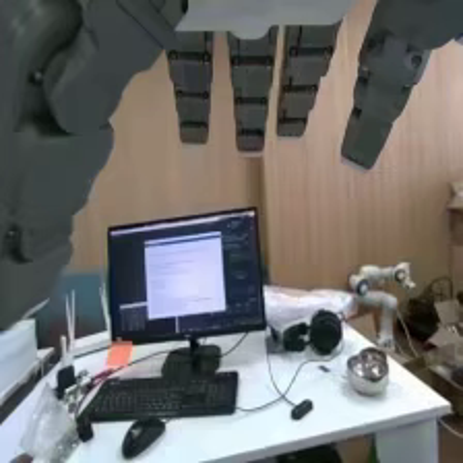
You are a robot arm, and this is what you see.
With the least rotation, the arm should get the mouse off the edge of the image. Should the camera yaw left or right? right
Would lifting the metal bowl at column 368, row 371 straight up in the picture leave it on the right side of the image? yes
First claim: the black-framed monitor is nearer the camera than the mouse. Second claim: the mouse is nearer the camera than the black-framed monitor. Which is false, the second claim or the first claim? the first claim
